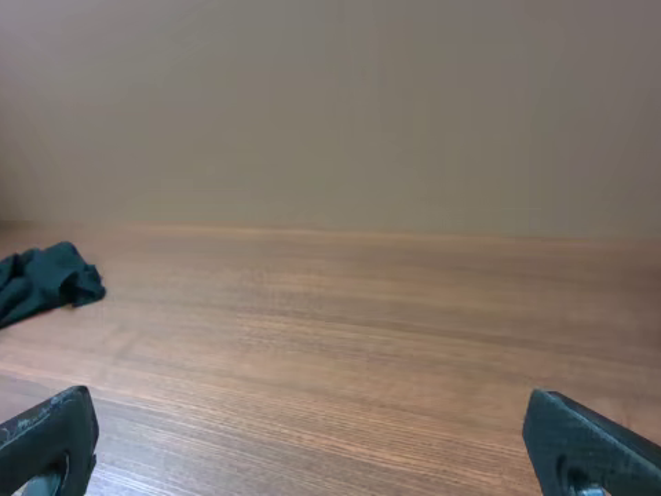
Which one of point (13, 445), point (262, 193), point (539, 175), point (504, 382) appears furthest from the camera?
point (262, 193)

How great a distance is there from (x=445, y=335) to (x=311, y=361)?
0.419ft

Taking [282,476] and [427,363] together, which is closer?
[282,476]

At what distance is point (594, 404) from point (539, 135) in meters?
0.327

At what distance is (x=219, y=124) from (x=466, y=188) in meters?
0.371

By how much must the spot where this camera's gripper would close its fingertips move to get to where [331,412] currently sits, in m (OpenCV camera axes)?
(0.003, 0.094, 0.254)

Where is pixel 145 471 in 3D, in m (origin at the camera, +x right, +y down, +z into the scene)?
(-0.133, 0.161, 0.316)

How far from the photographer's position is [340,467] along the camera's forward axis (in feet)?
0.994

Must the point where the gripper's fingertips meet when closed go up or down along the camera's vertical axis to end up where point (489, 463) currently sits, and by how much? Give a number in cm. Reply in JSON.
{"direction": "down", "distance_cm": 10.7}

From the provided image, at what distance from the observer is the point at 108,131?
2.453 feet

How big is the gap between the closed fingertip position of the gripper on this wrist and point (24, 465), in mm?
53

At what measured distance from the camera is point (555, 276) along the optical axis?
19.52 inches

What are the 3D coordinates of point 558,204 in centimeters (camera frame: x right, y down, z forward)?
(28.6, -5.4, 56.4)

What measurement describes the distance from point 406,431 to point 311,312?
188 millimetres

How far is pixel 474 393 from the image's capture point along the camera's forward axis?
35.2cm

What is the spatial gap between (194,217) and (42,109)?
33.8 cm

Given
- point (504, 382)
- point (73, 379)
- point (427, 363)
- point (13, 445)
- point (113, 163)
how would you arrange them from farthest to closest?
point (113, 163), point (73, 379), point (427, 363), point (504, 382), point (13, 445)

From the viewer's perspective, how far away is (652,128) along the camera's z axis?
0.495 metres

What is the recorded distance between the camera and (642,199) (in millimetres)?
530

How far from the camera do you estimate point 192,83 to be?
2.145 feet

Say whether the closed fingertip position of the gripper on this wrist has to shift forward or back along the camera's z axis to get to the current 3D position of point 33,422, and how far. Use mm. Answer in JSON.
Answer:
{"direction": "back", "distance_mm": 22}

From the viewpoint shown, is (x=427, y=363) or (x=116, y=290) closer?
(x=427, y=363)

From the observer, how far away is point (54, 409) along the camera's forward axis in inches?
3.08

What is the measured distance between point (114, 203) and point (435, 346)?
26.28 inches

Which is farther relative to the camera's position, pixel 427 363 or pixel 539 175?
pixel 539 175

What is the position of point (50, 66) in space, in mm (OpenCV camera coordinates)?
(-466, -302, 726)

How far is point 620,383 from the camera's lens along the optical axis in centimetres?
34.5
